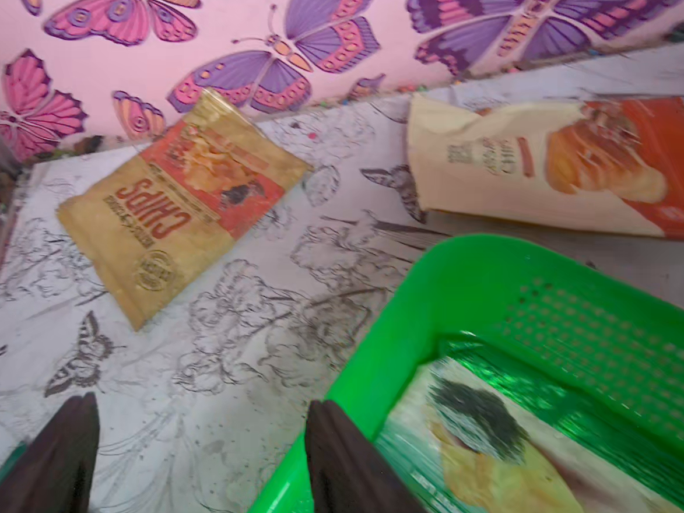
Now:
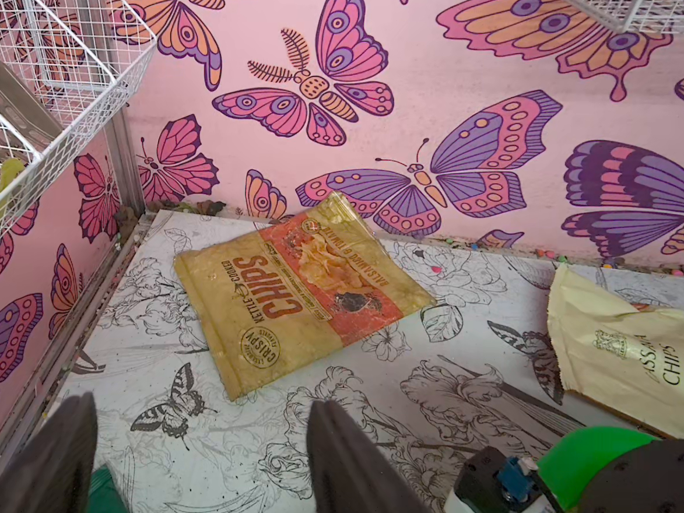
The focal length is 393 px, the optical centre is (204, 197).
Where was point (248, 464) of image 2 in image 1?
[163, 383]
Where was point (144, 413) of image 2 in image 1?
[55, 375]
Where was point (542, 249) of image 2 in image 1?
[404, 84]
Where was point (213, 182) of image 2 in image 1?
[82, 117]
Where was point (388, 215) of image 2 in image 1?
[261, 96]
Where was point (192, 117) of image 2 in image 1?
[29, 52]
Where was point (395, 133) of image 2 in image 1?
[242, 8]
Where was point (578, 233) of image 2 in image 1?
[430, 59]
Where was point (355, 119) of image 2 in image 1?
[198, 4]
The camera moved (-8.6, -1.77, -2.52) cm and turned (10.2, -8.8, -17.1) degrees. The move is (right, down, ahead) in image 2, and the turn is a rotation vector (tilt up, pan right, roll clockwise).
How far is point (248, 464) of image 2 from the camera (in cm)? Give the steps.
Match in image 1: (163, 383)
Lens distortion: small, but non-square pixels can throw off triangulation
Depth by eye ≈ 38.5 cm
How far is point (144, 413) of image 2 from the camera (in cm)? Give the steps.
Match in image 1: (55, 375)
Lens distortion: small, but non-square pixels can throw off triangulation
Depth by eye ≈ 43.4 cm
